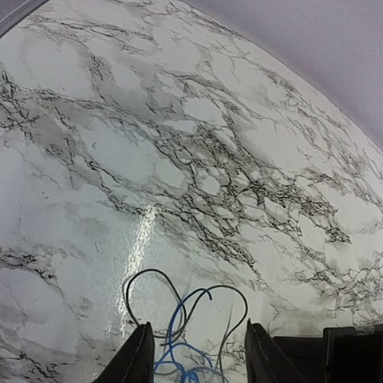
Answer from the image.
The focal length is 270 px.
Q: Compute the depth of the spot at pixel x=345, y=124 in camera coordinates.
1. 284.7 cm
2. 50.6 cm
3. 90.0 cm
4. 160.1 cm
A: 2
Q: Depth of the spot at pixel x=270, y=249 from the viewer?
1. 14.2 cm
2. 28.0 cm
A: 2
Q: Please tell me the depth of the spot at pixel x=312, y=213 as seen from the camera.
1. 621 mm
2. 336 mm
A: 2
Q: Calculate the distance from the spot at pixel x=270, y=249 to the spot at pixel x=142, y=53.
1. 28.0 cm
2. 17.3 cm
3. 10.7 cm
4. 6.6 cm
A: 1
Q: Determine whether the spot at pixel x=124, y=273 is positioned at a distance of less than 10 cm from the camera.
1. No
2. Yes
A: 1
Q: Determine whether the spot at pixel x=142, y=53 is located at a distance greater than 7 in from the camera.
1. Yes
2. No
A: 1
